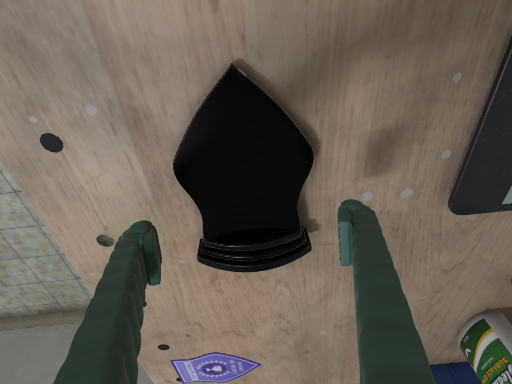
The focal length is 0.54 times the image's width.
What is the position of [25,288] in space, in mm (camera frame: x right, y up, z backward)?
(-1312, -549, -1622)

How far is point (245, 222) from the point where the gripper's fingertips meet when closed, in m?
0.05

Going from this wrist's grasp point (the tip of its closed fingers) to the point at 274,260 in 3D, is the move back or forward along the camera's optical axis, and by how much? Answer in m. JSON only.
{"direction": "forward", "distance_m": 0.053}

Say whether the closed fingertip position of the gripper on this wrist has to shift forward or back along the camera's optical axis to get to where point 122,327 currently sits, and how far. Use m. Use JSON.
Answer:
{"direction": "back", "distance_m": 0.125}

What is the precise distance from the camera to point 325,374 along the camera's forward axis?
0.55 metres

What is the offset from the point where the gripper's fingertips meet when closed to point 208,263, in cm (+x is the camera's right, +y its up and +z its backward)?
(-4.3, -4.1, -6.5)

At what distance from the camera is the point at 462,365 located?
540mm

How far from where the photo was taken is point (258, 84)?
0.23m

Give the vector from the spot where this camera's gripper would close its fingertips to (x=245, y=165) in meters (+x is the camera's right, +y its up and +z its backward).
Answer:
(-0.003, 0.057, -0.021)

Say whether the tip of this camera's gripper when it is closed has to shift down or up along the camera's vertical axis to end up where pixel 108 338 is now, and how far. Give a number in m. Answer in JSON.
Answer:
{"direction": "down", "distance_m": 0.017}

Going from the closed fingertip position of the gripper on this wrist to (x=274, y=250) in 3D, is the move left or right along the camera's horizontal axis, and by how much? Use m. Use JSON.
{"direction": "right", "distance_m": 0.024}

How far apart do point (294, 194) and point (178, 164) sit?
11.0 cm

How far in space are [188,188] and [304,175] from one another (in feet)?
0.35

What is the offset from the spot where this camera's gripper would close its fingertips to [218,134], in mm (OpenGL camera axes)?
(-25, 81, -5)

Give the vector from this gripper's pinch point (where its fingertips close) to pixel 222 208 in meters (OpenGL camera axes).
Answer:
(-0.026, 0.018, -0.044)

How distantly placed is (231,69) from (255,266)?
0.18 meters

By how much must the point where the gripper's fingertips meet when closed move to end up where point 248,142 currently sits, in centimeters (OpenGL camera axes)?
(0.0, 7.5, -1.0)

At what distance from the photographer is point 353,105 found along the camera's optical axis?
0.24m

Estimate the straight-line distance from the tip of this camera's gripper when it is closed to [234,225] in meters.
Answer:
0.06

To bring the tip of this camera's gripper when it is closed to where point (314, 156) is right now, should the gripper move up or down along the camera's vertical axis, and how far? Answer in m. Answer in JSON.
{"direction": "up", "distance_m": 0.067}
